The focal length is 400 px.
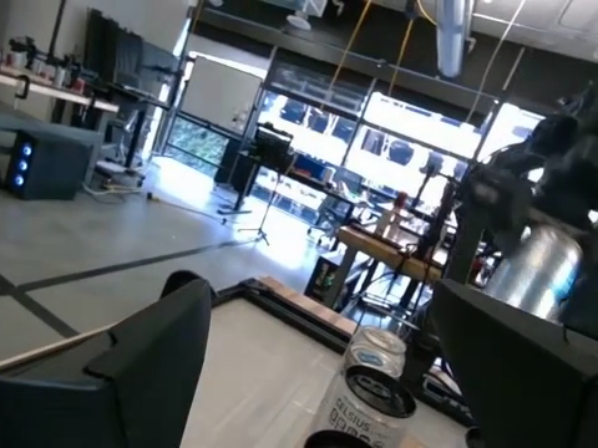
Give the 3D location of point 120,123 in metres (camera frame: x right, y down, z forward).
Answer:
(-1.584, -0.886, 3.511)

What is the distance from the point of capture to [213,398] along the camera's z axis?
0.520 metres

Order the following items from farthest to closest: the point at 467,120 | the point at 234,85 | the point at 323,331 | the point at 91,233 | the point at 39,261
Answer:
the point at 234,85 > the point at 467,120 > the point at 91,233 > the point at 39,261 > the point at 323,331

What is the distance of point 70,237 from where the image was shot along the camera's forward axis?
2500 millimetres

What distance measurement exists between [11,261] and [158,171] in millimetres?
2571

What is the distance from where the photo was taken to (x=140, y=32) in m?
3.531

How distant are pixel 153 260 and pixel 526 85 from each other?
3.360 m

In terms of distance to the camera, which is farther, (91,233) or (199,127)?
(199,127)

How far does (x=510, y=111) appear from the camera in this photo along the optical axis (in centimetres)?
347.0

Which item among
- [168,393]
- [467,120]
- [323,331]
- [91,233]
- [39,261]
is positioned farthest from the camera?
[467,120]

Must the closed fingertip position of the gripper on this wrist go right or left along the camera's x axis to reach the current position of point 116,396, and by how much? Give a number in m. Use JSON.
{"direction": "left", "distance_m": 0.034}

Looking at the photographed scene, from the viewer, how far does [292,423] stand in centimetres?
53.2

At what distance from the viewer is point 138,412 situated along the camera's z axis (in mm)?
66

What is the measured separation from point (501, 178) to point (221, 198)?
13.525 feet

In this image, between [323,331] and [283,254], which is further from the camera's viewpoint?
[283,254]

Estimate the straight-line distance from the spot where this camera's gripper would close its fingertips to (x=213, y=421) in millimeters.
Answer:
444

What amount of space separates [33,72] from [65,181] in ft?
2.532

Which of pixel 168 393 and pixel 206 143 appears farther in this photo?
pixel 206 143

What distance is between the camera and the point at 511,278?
37.6cm

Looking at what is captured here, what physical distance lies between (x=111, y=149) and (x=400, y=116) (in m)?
2.743

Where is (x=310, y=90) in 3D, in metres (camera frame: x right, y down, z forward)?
(0.114, -1.350, 4.087)

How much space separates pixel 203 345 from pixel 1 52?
316.9 cm

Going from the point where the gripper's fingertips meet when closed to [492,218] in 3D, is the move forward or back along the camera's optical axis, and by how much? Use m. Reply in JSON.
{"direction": "forward", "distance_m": 0.336}

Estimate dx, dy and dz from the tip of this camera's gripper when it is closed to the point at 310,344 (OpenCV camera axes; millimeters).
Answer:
(15, 212, 669)

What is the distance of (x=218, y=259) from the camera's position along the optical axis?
3131mm

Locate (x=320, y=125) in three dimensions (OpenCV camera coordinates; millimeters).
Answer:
(213, -995, 4081)

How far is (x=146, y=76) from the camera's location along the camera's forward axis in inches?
141.81
